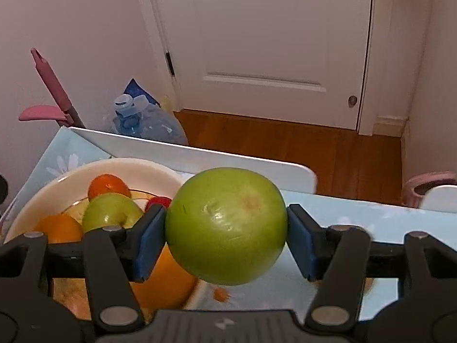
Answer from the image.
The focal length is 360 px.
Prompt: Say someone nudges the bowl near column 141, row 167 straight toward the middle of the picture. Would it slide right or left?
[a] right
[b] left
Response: a

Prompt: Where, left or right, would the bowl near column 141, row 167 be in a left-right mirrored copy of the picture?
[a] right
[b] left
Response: a

